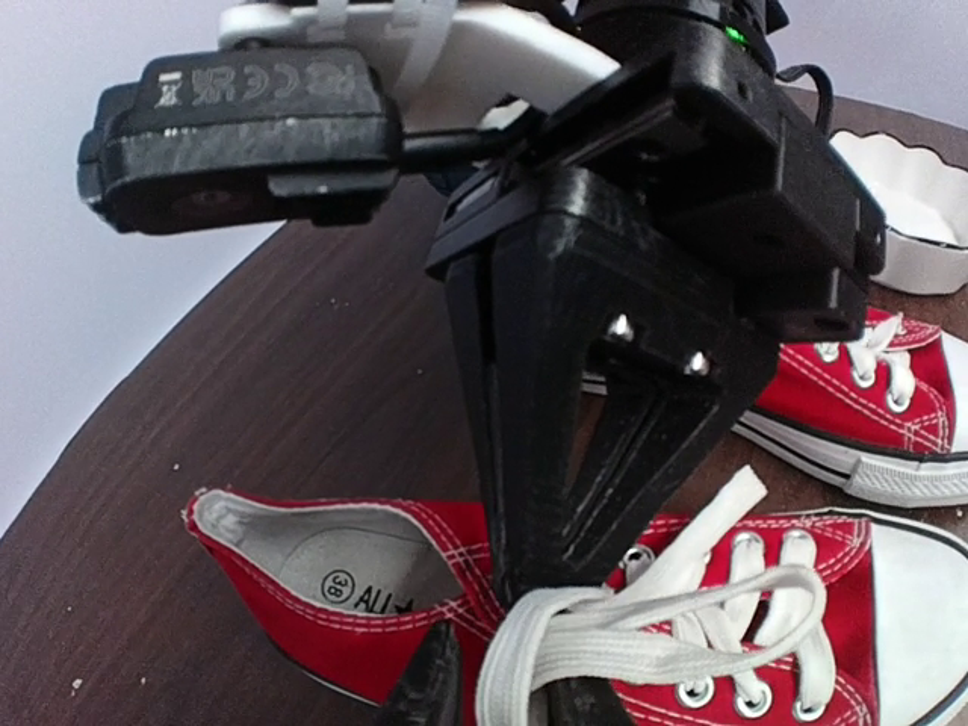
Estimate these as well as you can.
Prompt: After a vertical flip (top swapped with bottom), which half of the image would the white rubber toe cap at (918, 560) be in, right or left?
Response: right

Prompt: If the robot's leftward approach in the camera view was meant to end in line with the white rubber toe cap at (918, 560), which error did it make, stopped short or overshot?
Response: overshot

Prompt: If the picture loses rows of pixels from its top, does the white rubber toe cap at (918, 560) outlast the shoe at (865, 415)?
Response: yes

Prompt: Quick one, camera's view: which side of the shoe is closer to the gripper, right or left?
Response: left

